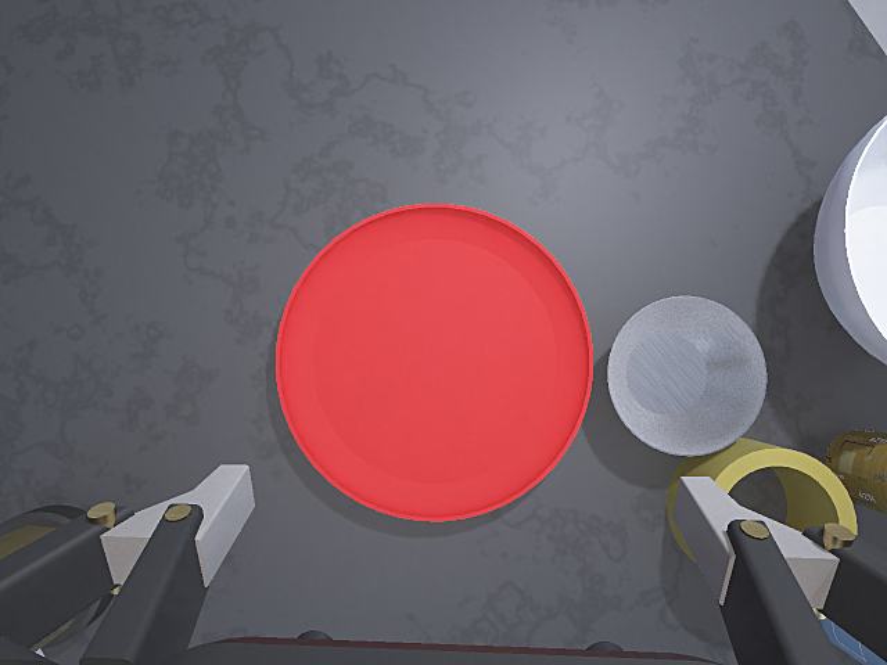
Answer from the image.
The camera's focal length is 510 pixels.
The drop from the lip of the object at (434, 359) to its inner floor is 15 mm.
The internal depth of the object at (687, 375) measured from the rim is 31 mm.
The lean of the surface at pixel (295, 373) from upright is 61°.
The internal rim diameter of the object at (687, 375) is 103 mm.
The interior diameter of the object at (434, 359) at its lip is 212 mm.
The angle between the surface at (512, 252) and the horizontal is 24°.
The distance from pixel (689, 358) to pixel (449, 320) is 174 mm.
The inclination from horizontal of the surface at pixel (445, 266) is 0°.
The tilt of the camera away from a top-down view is 3°.
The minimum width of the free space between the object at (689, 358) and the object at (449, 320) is 11 mm.
